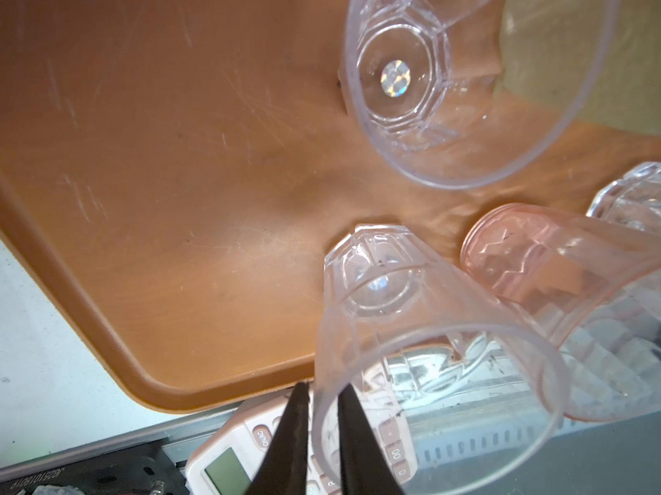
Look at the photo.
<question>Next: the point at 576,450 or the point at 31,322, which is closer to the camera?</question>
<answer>the point at 31,322</answer>
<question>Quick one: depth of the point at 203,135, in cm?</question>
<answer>13.1 cm</answer>
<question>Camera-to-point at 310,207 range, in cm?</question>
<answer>15.0 cm</answer>
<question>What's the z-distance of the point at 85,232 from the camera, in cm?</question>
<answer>14.4 cm</answer>
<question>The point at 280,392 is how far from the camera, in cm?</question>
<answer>19.3 cm</answer>
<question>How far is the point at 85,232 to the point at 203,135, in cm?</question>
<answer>8.3 cm</answer>
